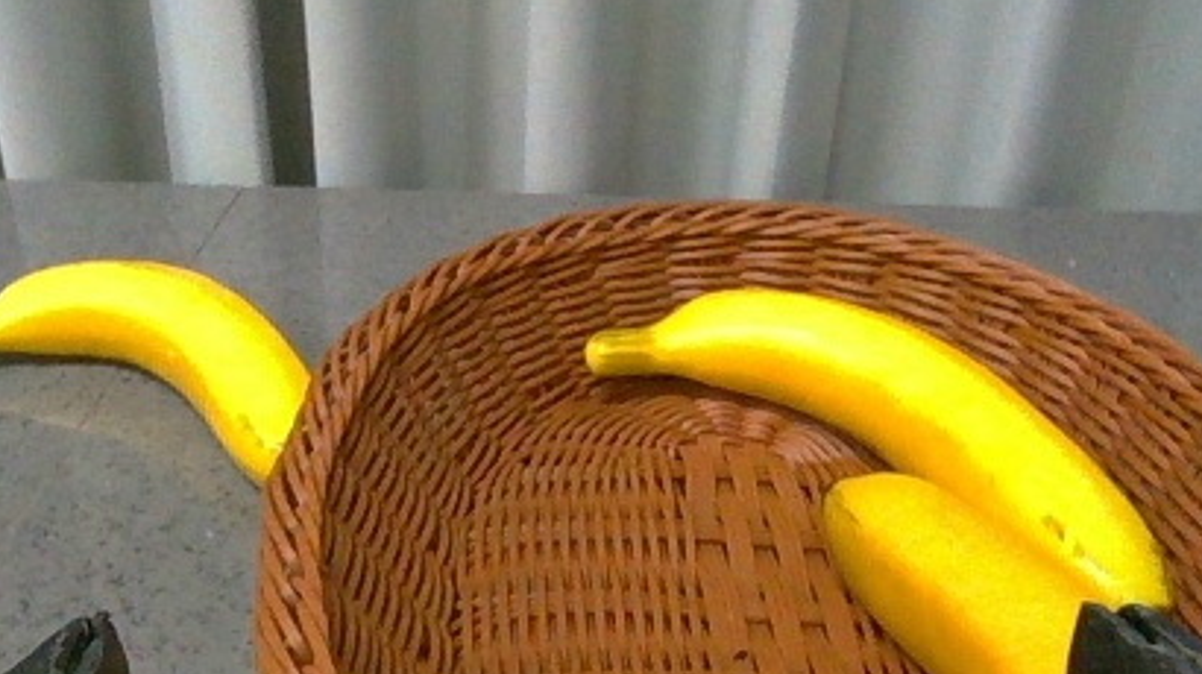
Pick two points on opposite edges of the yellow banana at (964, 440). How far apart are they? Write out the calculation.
Real size ≈ 16.1 cm
Edge pixels: (671, 313), (1141, 518)
Size in pixels = √((1141 - 671)² + (518 - 313)²) = 513 px
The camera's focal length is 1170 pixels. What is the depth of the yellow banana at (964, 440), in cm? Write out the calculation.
Depth = focal length · real size / size in pixels = 1170 · 16.1 / 513 = 36.7 cm
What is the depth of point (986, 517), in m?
0.32
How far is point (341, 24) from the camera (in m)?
0.61
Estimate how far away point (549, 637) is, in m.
0.32
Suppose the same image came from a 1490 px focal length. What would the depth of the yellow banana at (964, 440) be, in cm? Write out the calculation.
Depth = focal length · real size / size in pixels = 1490 · 16.1 / 513 = 46.8 cm
